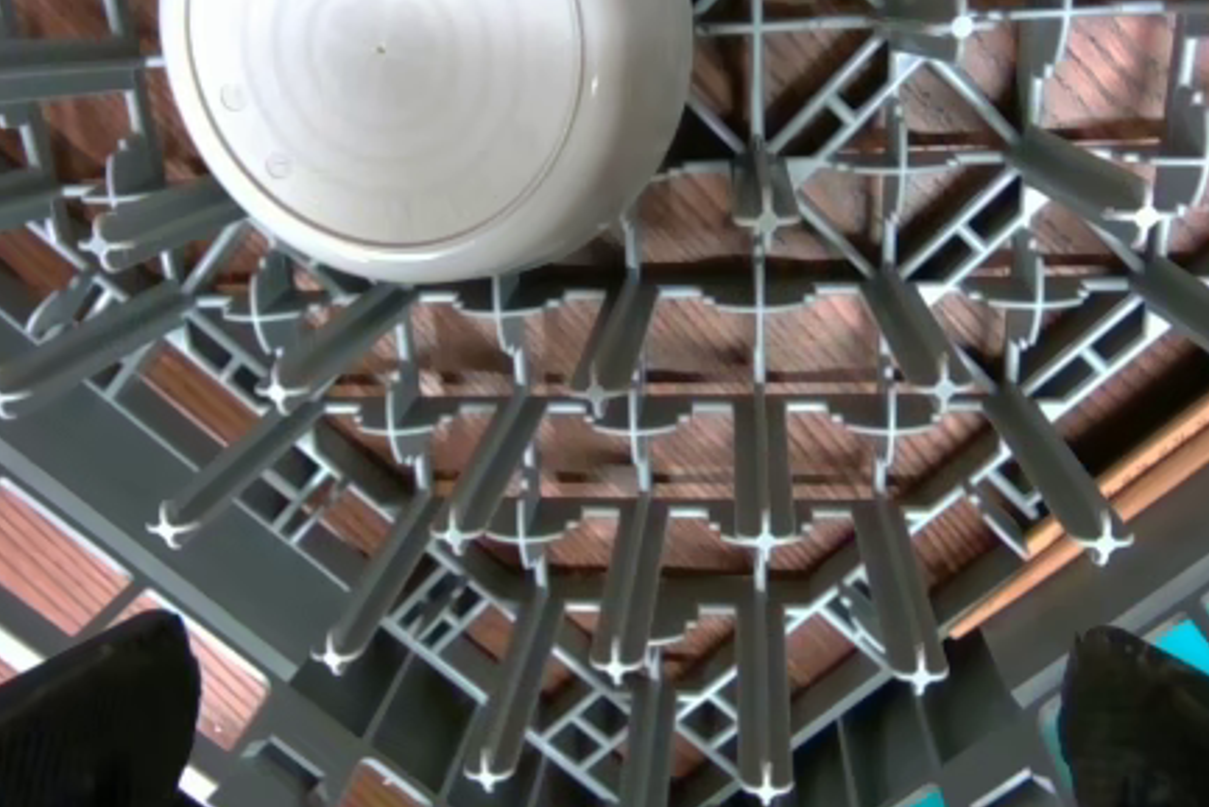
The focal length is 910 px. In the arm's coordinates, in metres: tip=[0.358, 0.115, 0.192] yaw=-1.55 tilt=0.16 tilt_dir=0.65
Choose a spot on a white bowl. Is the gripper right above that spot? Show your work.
White bowl: pixel (428, 9)
Spot straight below the gripper: (691, 253)
Error right in the picture ≈ -0.049 m
Error up in the picture ≈ 0.067 m
Picture right, in the arm's axes = (cos(yaw), sin(yaw)) = (cos(-1.55), sin(-1.55)) = (0.021, -1.000)
Picture up, in the arm's axes = (-sin(yaw), cos(yaw)) = (1.000, 0.021)
Move = error right × picture right + error up × picture up = -0.049 × (0.021, -1.000) + 0.067 × (1.000, 0.021) = (0.066, 0.050) m
New position = tip + move = (0.358, 0.115) + (0.066, 0.050) = (0.424, 0.165) m
Distance to move = √(0.066² + 0.050²) = 0.083 m
Lined up (within 0.02 m)? 0.083 ≥ 0.02, so no
